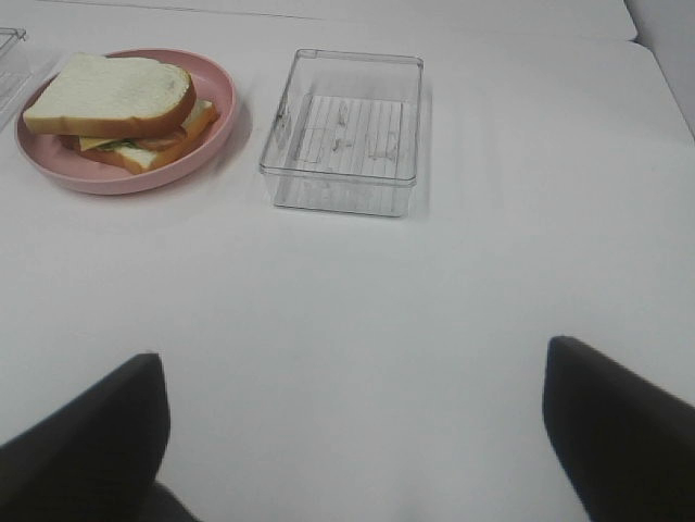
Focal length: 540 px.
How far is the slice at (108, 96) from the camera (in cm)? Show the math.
True span ~ 13.5 cm
Opposite edges: (43, 92), (194, 102)
Apparent span = sqrt((194 - 43)**2 + (102 - 92)**2) = 151 px
Depth = focal length * true span / apparent span = 540 * 13.5 / 151 = 48.3 cm
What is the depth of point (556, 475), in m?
0.336
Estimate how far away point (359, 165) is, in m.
0.521
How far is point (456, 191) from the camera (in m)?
0.498
